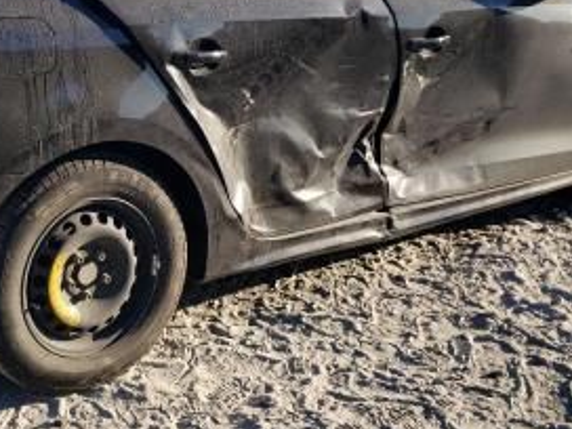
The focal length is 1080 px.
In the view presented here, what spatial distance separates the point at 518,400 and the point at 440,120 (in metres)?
1.05

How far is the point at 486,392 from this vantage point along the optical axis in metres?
3.39

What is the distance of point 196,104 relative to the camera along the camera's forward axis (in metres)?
3.19

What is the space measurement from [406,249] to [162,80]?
1.67 metres

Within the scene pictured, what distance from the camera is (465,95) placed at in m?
4.00

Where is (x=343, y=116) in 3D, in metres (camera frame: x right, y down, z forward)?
(0.19, -0.32, 3.62)

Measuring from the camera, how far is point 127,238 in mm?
3161

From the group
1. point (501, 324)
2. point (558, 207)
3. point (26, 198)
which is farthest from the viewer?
point (558, 207)

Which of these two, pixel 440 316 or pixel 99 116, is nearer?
pixel 99 116

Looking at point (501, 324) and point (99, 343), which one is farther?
point (501, 324)

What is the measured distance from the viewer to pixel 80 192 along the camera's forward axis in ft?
9.73

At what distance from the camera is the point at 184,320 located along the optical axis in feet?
12.2

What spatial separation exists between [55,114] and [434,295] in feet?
5.67

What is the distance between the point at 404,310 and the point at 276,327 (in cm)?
48

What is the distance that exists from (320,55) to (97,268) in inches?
39.8

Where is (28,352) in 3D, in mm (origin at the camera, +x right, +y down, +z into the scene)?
(-718, 386, 3010)

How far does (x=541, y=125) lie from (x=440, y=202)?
2.06ft

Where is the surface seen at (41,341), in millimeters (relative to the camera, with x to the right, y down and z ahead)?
(-692, 362, 3055)

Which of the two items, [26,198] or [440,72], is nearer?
[26,198]

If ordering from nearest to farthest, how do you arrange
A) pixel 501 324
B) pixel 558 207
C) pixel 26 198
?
pixel 26 198 < pixel 501 324 < pixel 558 207

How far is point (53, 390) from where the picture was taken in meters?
3.14

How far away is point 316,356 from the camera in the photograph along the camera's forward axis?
3520mm

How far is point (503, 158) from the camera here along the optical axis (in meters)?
4.25
